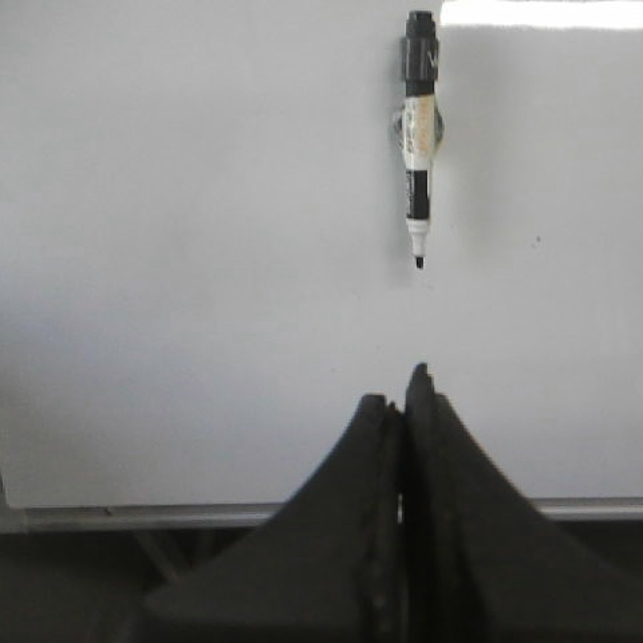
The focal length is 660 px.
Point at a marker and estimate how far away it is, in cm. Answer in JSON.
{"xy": [419, 43], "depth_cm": 34.0}
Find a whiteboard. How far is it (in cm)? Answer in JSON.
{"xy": [198, 280], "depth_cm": 40.9}
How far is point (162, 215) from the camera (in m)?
0.395
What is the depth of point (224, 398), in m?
0.436
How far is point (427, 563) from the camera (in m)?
0.084
